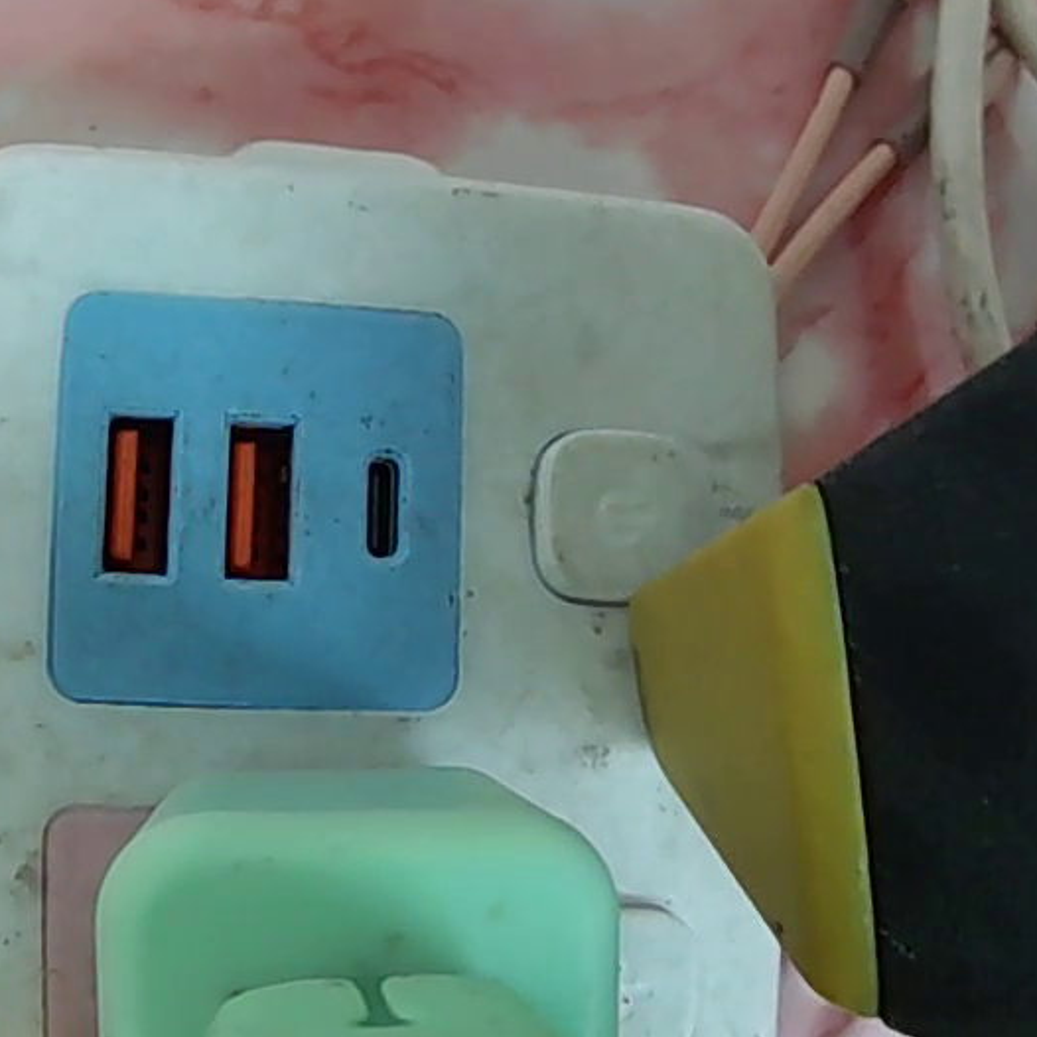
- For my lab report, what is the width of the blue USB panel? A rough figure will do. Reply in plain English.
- Around 3cm, I'd say.
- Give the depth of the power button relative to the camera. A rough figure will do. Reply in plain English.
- Around 11cm.
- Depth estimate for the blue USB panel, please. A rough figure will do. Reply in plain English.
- I'd estimate 11cm.
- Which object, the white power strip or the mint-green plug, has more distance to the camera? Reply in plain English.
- It's the white power strip.
